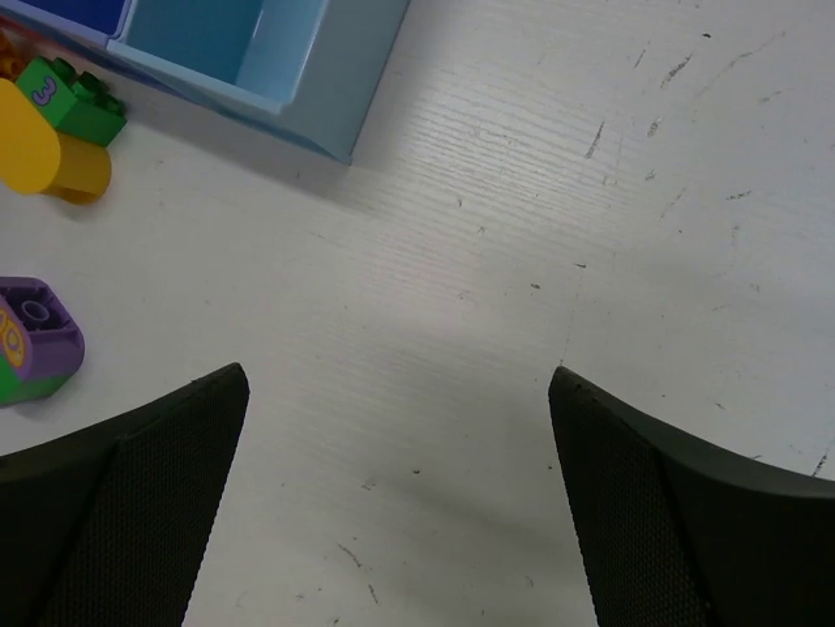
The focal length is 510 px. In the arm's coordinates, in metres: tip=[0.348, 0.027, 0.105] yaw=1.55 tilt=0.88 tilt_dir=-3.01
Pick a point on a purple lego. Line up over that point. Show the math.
Purple lego: pixel (38, 340)
Where the gripper would land: (441, 352)
Gap right in the picture ≈ -0.201 m
Gap up in the picture ≈ 0.003 m
Picture right, in the arm's axes = (cos(yaw), sin(yaw)) = (cos(1.55), sin(1.55)) = (0.021, 1.000)
Picture up, in the arm's axes = (-sin(yaw), cos(yaw)) = (-1.000, 0.021)
Move = gap right * picture right + gap up * picture up = -0.201 * (0.021, 1.000) + 0.003 * (-1.000, 0.021) = (-0.007, -0.201) m
Goal = tip + move = (0.348, 0.027) + (-0.007, -0.201) = (0.341, -0.174) m
Distance to move = sqrt((-0.007)^2 + (-0.201)^2) = 0.201 m
Lined up before the move (within 0.02 m)? 0.201 >= 0.02, so no
